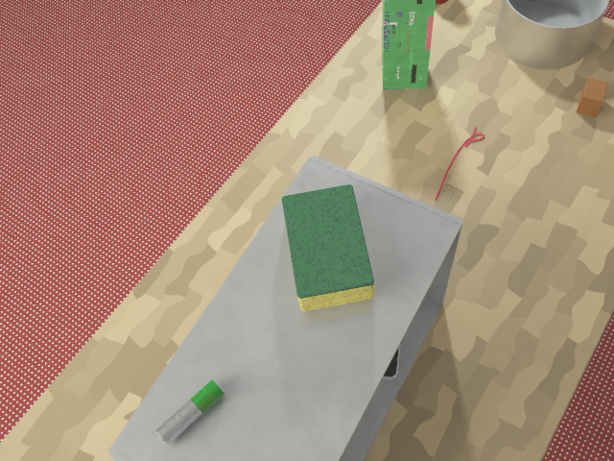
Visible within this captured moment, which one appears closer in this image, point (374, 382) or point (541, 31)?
point (374, 382)

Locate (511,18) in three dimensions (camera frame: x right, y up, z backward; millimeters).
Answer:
(332, 343, -1018)

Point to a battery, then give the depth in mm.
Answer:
(189,412), 584 mm

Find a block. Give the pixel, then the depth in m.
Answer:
(592, 97), 0.975 m

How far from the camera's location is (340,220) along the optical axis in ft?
2.100

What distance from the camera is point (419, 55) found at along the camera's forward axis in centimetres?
99.5

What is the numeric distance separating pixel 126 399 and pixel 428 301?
1.385 ft

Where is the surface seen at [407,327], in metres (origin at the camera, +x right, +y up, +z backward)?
(0.098, -0.095, -0.621)

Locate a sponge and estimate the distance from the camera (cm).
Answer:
(327, 248), 62.6 cm

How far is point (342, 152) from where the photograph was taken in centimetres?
101.4

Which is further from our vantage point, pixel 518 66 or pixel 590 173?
pixel 518 66

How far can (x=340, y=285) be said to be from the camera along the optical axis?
0.606 metres

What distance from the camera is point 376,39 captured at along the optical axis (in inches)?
44.29

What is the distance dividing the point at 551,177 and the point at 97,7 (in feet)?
5.832

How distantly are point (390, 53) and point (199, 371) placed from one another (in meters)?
0.603

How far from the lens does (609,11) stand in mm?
2002

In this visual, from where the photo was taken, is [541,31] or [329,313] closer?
[329,313]

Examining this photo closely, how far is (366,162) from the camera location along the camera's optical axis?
3.282 feet

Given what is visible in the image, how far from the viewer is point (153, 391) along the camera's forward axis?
0.615 meters

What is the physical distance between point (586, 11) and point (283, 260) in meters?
0.777
